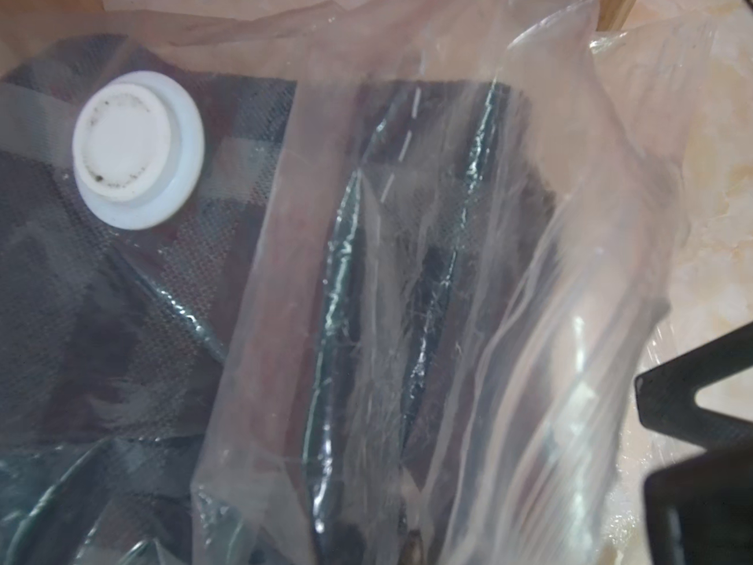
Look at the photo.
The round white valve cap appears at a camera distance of 12 cm.
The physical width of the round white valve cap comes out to 4 cm.
